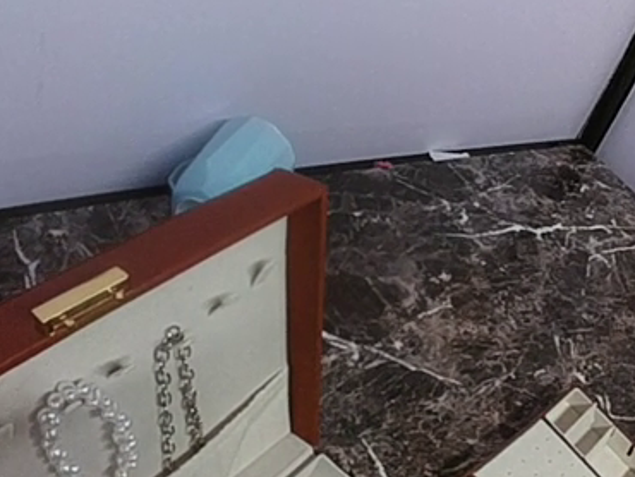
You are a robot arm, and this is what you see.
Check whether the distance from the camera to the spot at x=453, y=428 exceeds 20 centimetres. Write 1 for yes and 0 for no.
1
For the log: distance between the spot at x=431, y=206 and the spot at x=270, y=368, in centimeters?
Straight line: 39.2 centimetres.
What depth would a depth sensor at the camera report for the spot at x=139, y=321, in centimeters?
Depth: 20.9 centimetres.
